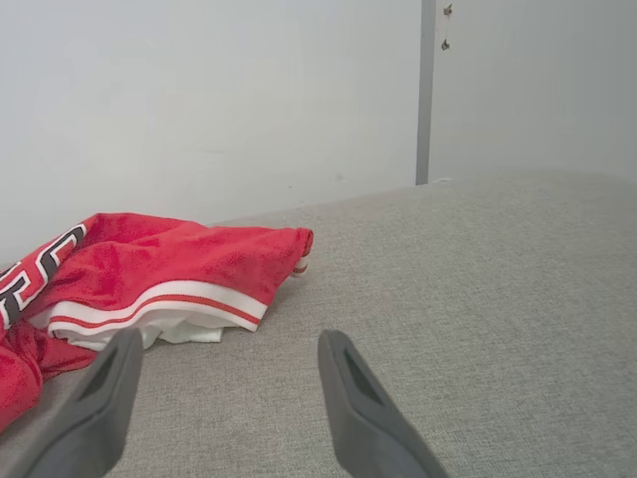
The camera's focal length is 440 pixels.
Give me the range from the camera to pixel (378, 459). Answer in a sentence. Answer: Pixel (378, 459) lies at roughly 7.7 centimetres from the camera.
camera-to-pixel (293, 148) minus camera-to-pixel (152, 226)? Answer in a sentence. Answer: The depth of pixel (293, 148) exceeds that of pixel (152, 226) by 30.2 centimetres.
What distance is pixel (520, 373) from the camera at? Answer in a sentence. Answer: The camera is separated from pixel (520, 373) by 22.5 centimetres.
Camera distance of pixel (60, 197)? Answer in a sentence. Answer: Relative to the camera, pixel (60, 197) sits at a depth of 51.6 centimetres.
